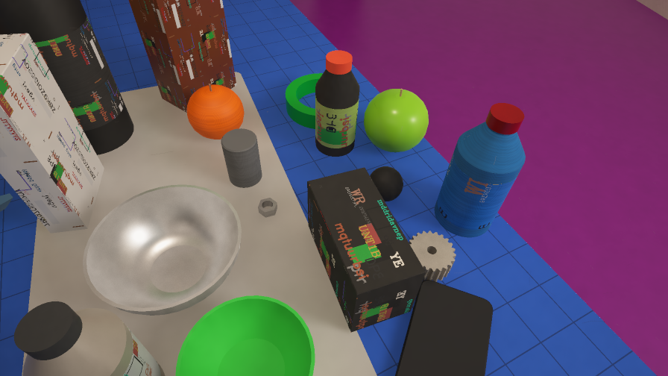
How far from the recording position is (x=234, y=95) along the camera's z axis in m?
0.519

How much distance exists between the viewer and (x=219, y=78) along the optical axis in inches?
23.40

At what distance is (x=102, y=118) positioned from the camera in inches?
19.32

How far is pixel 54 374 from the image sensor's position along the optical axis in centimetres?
23.6

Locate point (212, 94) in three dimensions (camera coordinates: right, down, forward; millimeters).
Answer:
(-152, -117, 503)

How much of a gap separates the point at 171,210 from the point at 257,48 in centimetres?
39.3

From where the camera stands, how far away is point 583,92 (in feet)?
6.267

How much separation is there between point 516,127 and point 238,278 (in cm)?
30.2

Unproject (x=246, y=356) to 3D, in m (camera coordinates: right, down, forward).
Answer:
(-0.077, 0.148, 0.352)

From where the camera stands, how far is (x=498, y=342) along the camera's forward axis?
373 millimetres

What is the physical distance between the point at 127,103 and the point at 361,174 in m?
0.397

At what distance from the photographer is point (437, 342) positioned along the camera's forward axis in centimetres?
36.2

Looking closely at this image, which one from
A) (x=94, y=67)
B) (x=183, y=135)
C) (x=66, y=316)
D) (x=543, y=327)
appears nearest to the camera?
(x=66, y=316)

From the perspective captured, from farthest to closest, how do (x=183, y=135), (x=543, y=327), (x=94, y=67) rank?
(x=183, y=135) > (x=94, y=67) > (x=543, y=327)

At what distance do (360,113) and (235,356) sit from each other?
0.378 m

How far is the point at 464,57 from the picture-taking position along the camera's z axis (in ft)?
6.853

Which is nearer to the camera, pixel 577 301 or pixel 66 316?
pixel 66 316

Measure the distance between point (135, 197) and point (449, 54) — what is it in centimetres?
201.8

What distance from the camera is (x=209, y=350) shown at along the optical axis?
0.345m

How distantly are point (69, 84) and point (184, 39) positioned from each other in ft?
0.473

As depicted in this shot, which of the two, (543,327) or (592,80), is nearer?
(543,327)

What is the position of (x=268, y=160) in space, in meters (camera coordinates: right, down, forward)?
(-0.086, -0.035, 0.522)
